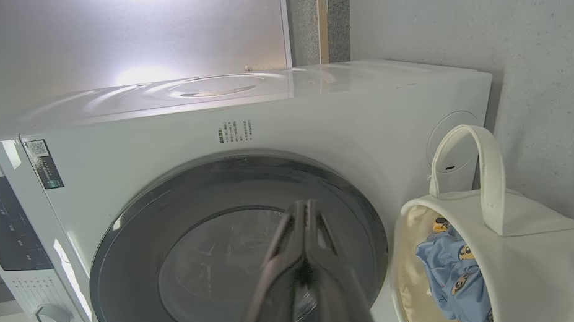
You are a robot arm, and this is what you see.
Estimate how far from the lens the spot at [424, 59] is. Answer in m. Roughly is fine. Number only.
0.69
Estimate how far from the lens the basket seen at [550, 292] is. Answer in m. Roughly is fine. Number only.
0.33
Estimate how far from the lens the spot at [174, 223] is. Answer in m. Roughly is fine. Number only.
0.43
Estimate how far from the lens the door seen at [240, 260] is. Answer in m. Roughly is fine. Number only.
0.54
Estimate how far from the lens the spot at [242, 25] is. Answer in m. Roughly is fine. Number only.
1.25
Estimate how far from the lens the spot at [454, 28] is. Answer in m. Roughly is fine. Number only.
0.58
